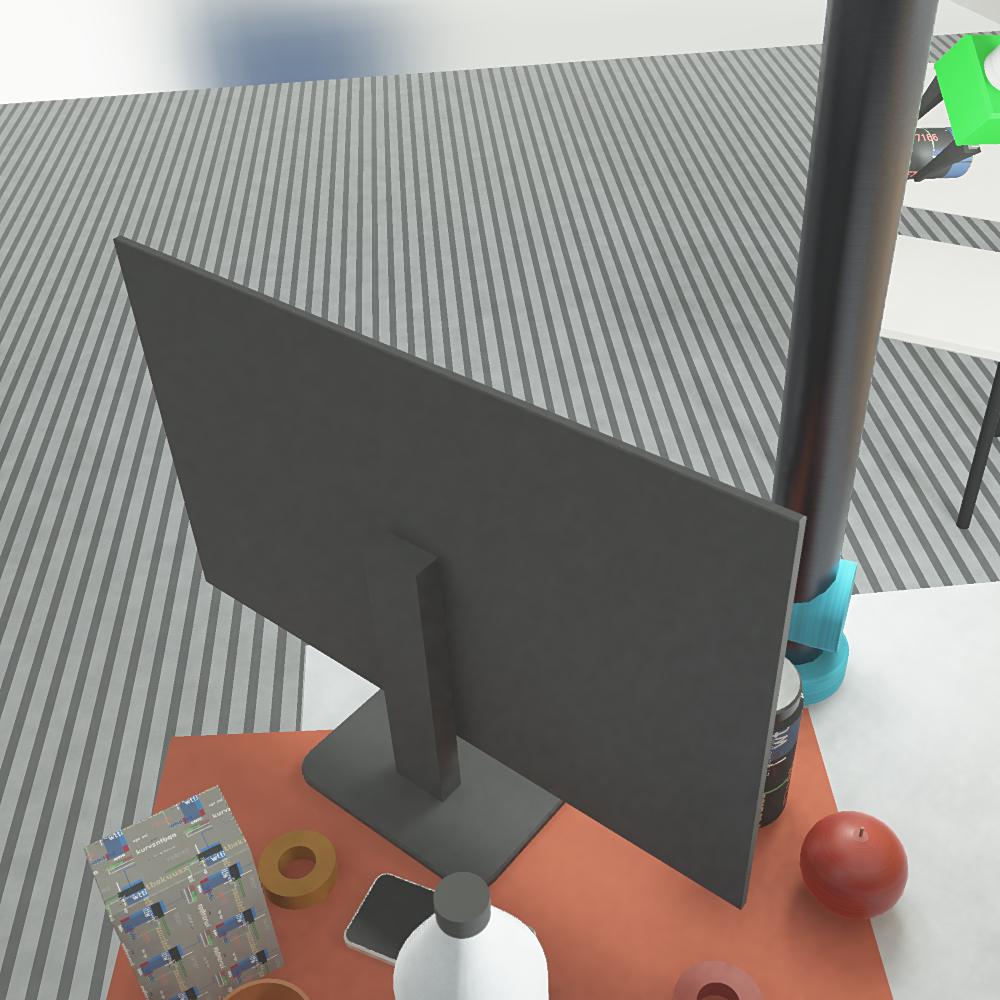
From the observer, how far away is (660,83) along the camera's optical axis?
4807 millimetres

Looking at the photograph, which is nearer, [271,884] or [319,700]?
[271,884]

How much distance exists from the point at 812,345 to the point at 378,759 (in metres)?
0.530

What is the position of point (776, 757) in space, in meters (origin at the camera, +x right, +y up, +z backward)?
(0.222, -0.207, -0.949)

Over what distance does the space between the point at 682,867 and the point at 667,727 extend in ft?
0.485

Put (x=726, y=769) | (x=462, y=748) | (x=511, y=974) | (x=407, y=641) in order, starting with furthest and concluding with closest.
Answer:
(x=462, y=748) → (x=407, y=641) → (x=726, y=769) → (x=511, y=974)

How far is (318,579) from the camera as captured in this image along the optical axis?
3.357 feet

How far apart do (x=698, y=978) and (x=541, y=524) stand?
38.1 centimetres

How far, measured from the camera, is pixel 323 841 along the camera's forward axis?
3.276 feet

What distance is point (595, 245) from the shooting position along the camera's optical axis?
3.726 meters

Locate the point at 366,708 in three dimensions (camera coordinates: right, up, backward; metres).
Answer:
(-0.127, -0.198, -1.124)

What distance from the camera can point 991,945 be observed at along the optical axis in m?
0.921

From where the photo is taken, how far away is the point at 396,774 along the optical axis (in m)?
1.061

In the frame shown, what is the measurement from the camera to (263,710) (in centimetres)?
228.0

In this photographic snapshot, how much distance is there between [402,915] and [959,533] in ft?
6.509

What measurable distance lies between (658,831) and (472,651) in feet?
0.640

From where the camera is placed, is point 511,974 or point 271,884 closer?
point 511,974

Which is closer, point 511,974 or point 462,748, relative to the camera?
point 511,974

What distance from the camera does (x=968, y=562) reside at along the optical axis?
2518mm

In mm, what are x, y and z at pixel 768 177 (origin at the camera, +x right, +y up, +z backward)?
(924, 1110, -4063)

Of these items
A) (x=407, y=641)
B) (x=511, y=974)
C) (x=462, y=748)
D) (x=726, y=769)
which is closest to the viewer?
(x=511, y=974)

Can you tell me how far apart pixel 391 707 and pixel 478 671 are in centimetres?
11.0

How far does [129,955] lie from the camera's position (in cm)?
82.8
